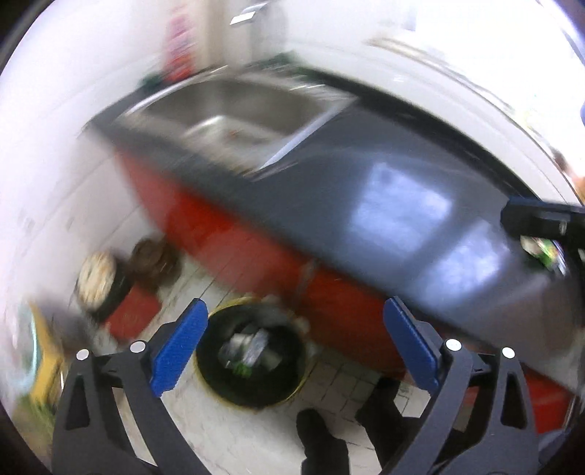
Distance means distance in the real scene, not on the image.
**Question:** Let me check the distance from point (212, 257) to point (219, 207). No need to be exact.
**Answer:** 412 millimeters

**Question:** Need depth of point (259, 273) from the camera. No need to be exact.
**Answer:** 521 millimeters

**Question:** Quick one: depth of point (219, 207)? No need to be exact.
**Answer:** 287 millimeters

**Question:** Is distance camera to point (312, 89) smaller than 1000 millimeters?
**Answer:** Yes

